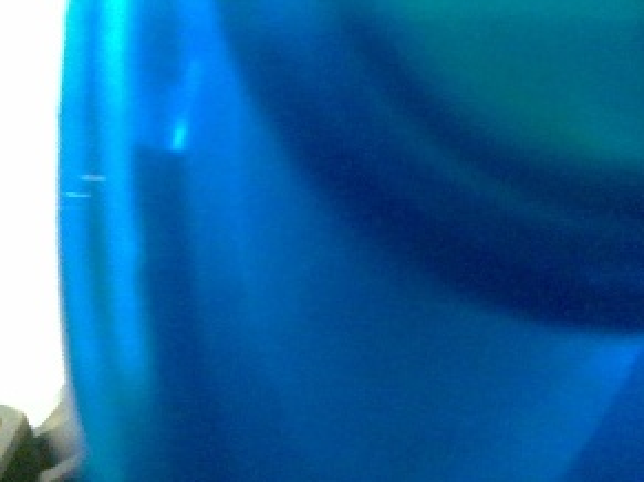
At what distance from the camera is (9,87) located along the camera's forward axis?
226 millimetres

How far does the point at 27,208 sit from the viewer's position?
204 millimetres

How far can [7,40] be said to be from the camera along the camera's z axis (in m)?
0.236

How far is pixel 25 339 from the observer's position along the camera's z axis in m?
0.185

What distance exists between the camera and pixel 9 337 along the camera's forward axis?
0.185m

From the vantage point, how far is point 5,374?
180 millimetres

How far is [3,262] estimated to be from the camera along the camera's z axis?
196mm

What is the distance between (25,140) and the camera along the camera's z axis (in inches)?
8.50

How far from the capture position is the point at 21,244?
0.652 feet
